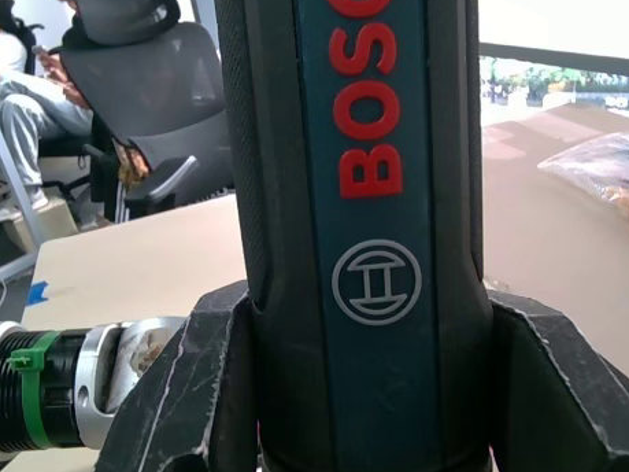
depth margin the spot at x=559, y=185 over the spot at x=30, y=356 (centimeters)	32.3
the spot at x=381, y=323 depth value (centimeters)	7.1
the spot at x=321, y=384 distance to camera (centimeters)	7.4
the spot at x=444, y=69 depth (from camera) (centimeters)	6.4
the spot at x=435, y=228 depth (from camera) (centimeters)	6.8
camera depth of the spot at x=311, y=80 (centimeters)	6.4
